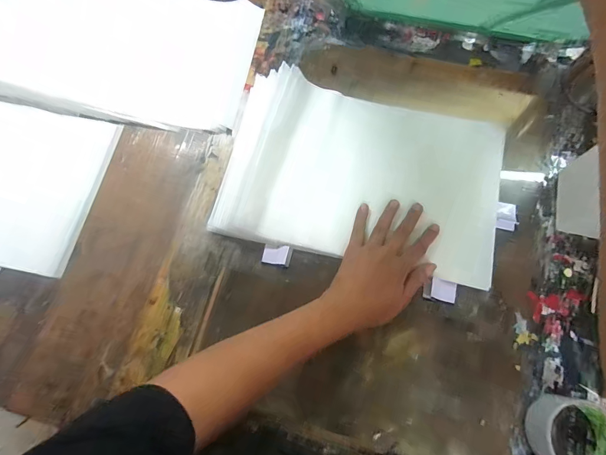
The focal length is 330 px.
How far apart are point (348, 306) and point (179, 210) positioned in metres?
0.287

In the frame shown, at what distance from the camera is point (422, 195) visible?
0.468 metres

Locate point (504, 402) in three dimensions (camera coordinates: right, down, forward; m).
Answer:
(0.246, 0.212, 0.393)

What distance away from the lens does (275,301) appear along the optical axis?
455 millimetres

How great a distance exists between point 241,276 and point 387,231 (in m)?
0.211

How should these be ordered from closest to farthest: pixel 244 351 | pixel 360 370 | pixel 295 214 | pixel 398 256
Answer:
pixel 244 351 < pixel 398 256 < pixel 295 214 < pixel 360 370

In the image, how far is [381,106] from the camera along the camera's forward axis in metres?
0.515

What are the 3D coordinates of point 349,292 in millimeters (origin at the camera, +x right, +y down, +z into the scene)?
(56, 78, 398)

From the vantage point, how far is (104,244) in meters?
0.496

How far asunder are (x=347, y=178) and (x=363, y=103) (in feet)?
0.424

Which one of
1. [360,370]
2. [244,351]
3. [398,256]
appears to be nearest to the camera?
[244,351]

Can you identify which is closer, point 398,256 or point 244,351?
point 244,351

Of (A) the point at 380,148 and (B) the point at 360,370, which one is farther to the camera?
(B) the point at 360,370

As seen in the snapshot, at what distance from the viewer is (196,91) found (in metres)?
0.850

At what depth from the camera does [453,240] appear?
0.446 m

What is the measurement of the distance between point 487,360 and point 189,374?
0.356 meters

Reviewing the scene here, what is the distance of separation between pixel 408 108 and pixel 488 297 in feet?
0.995

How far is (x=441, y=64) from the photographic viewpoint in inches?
21.50

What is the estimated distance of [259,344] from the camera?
1.180 ft

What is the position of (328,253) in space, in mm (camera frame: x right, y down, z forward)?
(37, 36, 463)

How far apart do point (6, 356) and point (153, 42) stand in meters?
0.672

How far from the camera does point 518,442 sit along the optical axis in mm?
379
